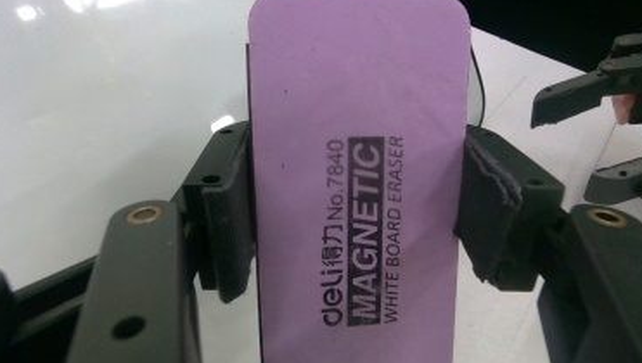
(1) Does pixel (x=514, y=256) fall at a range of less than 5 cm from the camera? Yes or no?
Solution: no
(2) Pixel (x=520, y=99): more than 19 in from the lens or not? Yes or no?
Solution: no
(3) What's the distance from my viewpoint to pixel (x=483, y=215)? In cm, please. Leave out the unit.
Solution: 8.9
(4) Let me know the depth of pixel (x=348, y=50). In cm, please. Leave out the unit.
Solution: 9.2
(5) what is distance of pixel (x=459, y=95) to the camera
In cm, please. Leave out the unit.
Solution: 9.7
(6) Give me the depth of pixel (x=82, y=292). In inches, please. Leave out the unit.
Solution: 3.0
